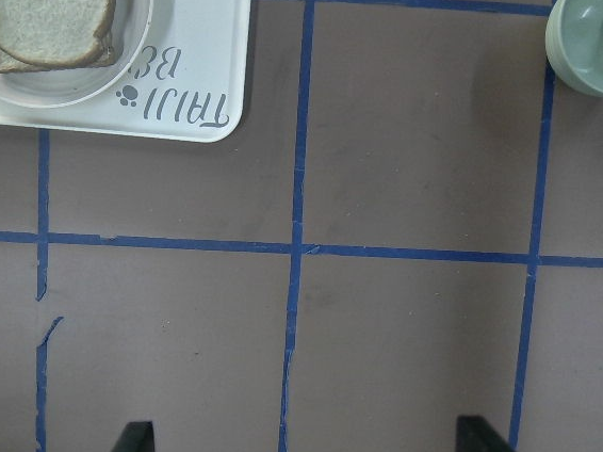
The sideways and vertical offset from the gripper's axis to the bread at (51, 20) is 19.4 centimetres to the left and 22.2 centimetres up.
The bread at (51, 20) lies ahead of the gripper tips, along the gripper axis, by 28.4 centimetres.
